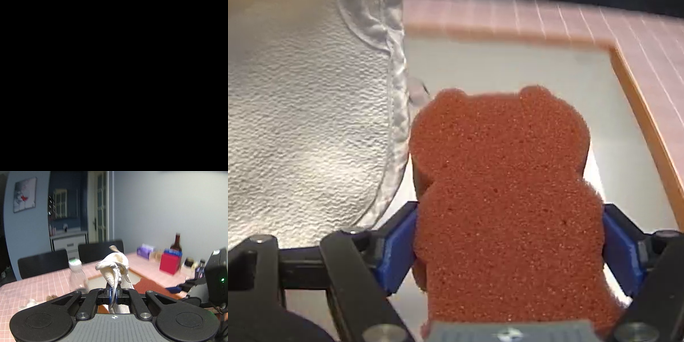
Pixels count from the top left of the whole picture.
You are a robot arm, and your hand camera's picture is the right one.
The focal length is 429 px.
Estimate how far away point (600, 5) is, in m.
0.77
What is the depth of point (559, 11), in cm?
69.6
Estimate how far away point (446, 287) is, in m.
0.12
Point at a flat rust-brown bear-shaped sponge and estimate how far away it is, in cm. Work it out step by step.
Location: (505, 182)
Edge pixels: (417, 214), (602, 208)
Size in pixels = √((602 - 417)² + (214 - 208)²) = 185 px
True size ≈ 6.0 cm
Depth = focal length · true size / size in pixels = 429 · 6.0 / 185 = 13.9 cm
